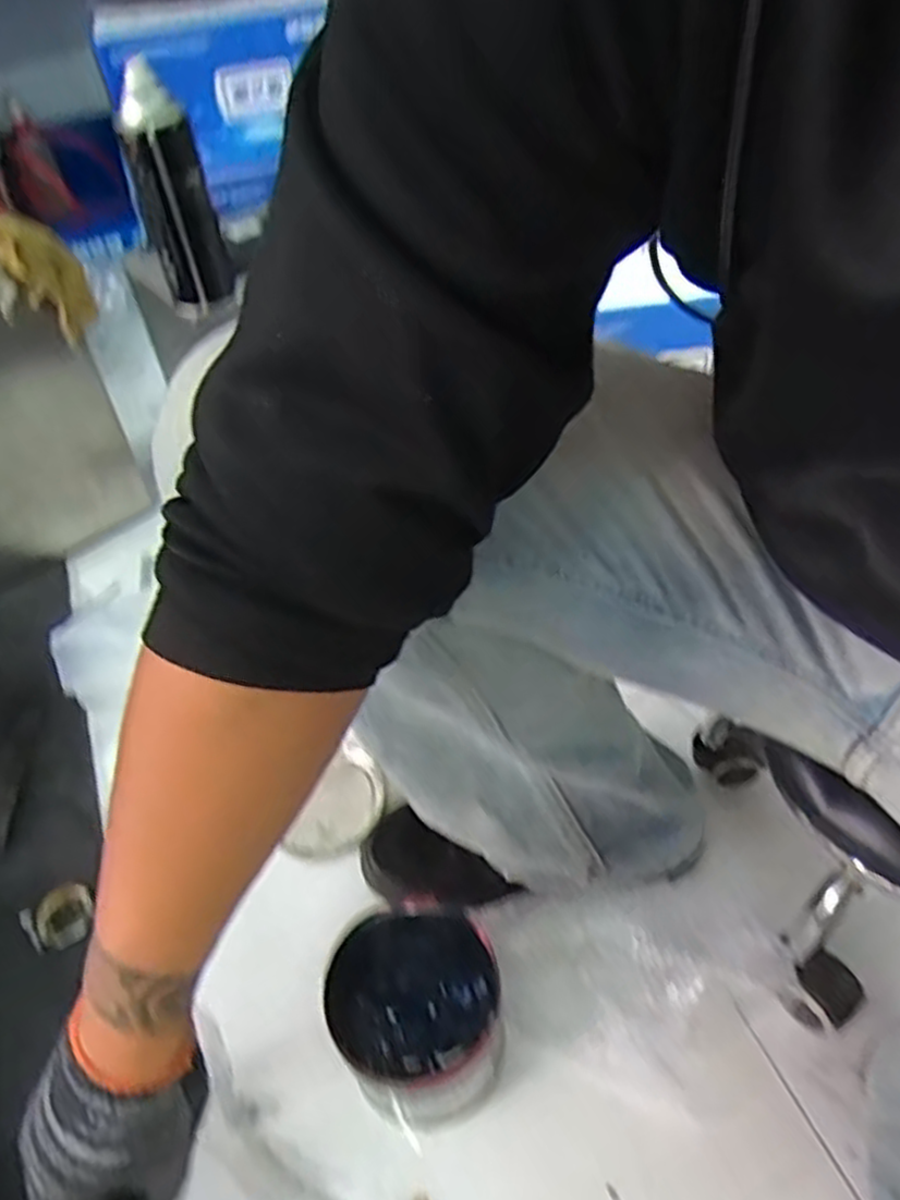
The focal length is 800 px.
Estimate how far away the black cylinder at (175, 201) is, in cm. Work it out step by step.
Edges: (129, 60), (207, 312)
Actual span ≈ 23.3 cm
Span in pixels = √((207 − 129)² + (312 − 60)²) = 264 px
Distance = focal length × actual span ÷ span in pixels = 800 × 23.3 ÷ 264 = 70.6 cm
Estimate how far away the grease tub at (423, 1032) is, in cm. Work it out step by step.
Edges: (416, 911), (414, 1128)
Actual span ≈ 15.7 cm
Span in pixels = √((416 − 414)² + (1128 − 911)²) = 217 px
Distance = focal length × actual span ÷ span in pixels = 800 × 15.7 ÷ 217 = 57.9 cm
